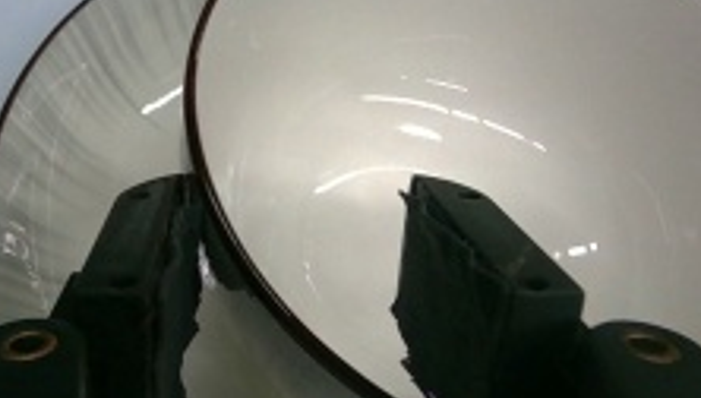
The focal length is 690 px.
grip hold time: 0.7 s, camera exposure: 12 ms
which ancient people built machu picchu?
machu picchu was built by the inca.
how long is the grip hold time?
the grip hold time is 0.7 s.
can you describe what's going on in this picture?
a dark two-fingered gripper is reaching down over some glossy, pale dishes with dark rims. one dish sits in front and covers part of another on the left. shiny light reflections show on their surfaces.
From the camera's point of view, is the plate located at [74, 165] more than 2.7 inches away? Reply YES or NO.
YES
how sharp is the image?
a bit blurry and low-res
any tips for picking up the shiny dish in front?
grip it gently by the rim
